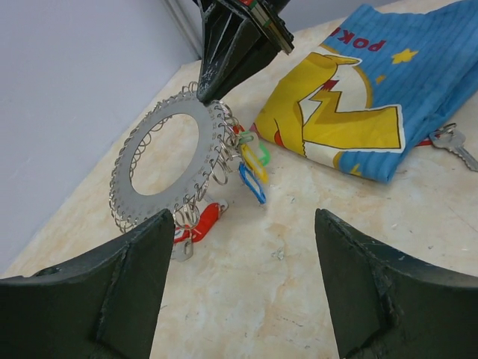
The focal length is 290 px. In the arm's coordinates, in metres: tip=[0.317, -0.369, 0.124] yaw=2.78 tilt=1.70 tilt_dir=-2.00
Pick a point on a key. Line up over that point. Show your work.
Key: at (452, 140)
Where the gripper would land: (314, 303)
Error right in the image ≈ 0.143 m
Error up in the image ≈ 0.108 m
Image right, in the arm's axes = (cos(yaw), sin(yaw)) = (cos(2.78), sin(2.78)) = (-0.935, 0.354)
Image up, in the arm's axes = (-sin(yaw), cos(yaw)) = (-0.354, -0.935)
Move = error right · image right + error up · image up = 0.143 · (-0.935, 0.354) + 0.108 · (-0.354, -0.935) = (-0.172, -0.050) m
Target = tip + move = (0.317, -0.369) + (-0.172, -0.050) = (0.145, -0.419) m
Distance to move = √((-0.172)² + (-0.050)²) = 0.179 m
Lined up already (within 0.02 m)? 0.179 ≥ 0.02, so no
